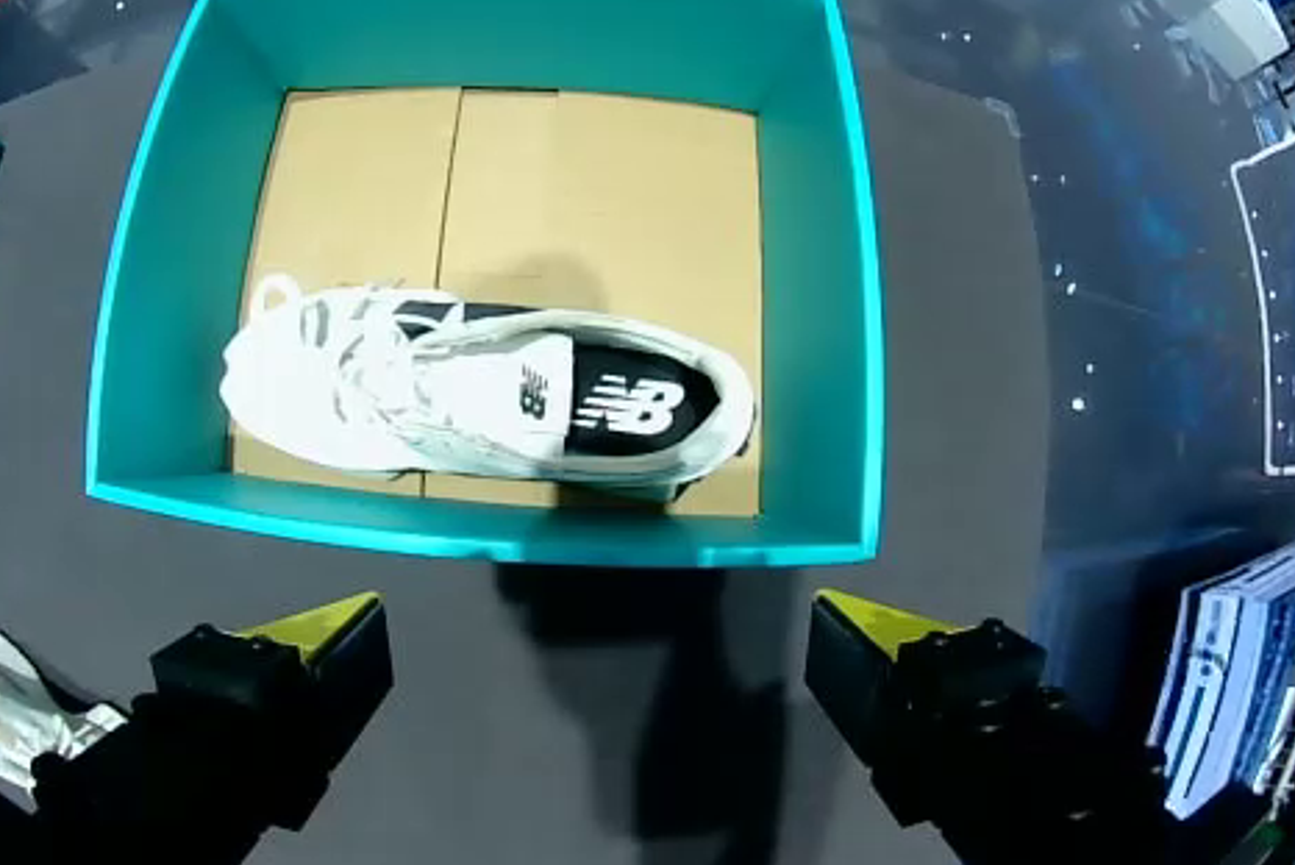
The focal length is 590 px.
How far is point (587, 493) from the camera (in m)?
0.355
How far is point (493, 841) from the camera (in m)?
0.329
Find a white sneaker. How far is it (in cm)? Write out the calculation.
Location: (487, 390)
Edge pixels: (481, 477), (497, 308)
Span in the image = √((497 - 481)² + (477 - 308)²) = 170 px
Actual span ≈ 7.9 cm
Distance = focal length · actual span / span in the image = 590 · 7.9 / 170 = 27.4 cm
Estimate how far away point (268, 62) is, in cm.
32.0
